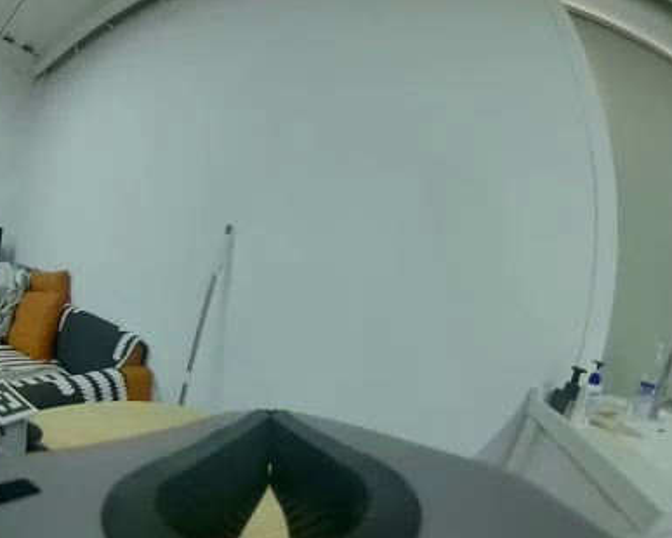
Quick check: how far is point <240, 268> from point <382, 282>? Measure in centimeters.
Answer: approximately 43.2 centimeters
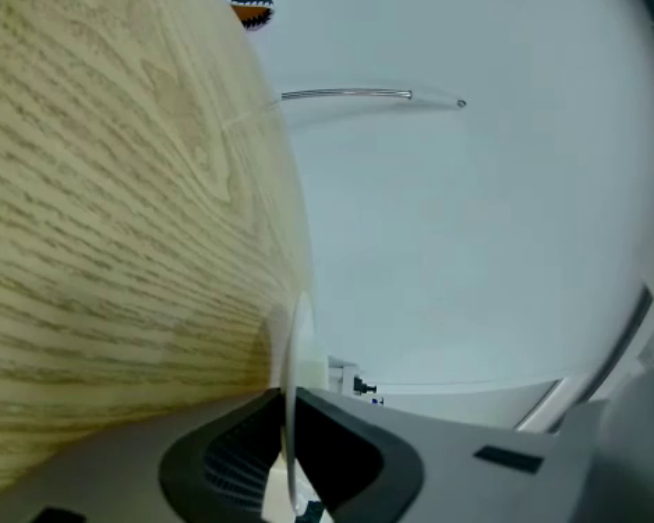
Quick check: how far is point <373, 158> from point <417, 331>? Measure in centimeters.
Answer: approximately 64.3 centimeters
